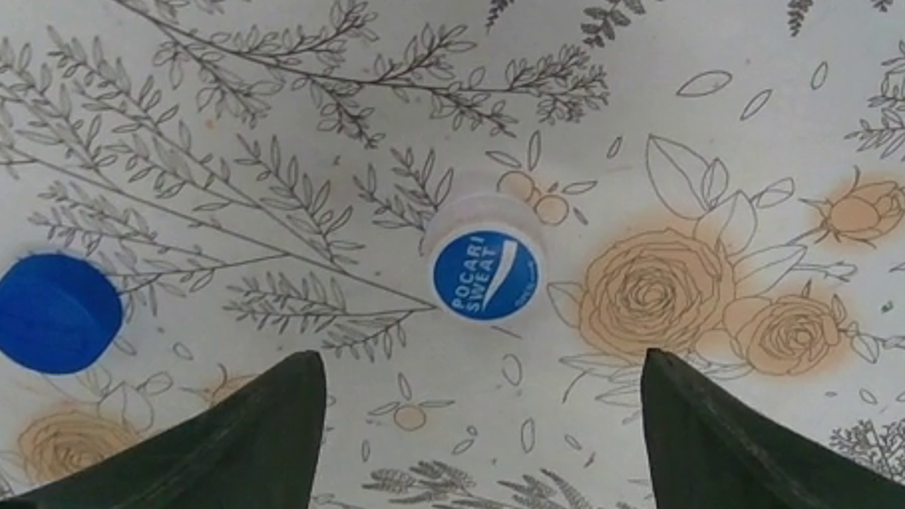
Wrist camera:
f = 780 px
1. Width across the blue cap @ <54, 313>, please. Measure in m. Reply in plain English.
The blue cap @ <54, 313> is approximately 0.029 m in width.
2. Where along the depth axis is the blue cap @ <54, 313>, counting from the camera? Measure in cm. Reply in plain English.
The blue cap @ <54, 313> appears at a camera distance of 18.9 cm.
